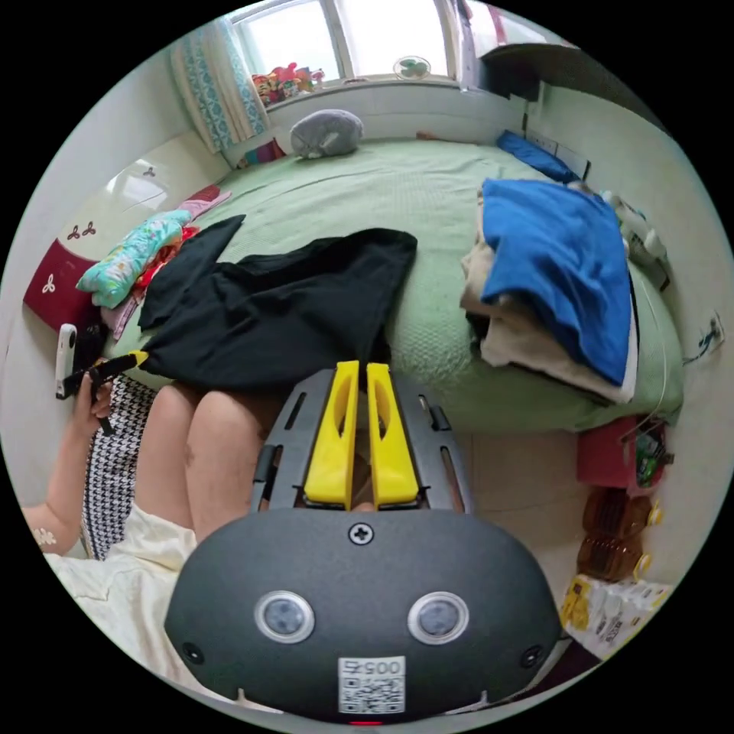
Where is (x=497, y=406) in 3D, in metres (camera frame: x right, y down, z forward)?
(0.175, 0.047, 0.257)

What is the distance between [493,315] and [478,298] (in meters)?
0.022

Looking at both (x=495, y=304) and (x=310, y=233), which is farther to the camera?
(x=310, y=233)

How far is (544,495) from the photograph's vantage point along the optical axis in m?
0.520

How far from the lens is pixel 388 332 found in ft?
0.907

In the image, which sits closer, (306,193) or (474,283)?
(474,283)

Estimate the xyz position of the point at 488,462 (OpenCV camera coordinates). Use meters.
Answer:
(0.402, 0.307, 0.613)

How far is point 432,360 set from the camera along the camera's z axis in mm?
261

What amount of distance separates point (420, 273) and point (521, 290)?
0.211 meters

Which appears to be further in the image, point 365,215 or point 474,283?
point 365,215

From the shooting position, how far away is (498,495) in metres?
0.560

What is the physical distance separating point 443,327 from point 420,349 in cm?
4.3

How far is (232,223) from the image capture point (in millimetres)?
486

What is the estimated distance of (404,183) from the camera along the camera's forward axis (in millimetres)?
456

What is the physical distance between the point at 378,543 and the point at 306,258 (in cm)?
39.3

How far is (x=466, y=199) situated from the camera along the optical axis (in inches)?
15.12

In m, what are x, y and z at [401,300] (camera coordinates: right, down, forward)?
(0.046, -0.101, 0.291)

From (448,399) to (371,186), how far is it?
609 mm

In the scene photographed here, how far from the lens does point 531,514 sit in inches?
19.85

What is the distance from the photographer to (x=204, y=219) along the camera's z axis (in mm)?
698

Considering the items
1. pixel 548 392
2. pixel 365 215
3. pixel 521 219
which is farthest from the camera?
pixel 365 215

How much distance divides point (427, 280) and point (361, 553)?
1.072ft

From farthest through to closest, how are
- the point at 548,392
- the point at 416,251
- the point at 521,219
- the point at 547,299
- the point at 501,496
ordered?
the point at 501,496 > the point at 416,251 > the point at 548,392 > the point at 521,219 > the point at 547,299
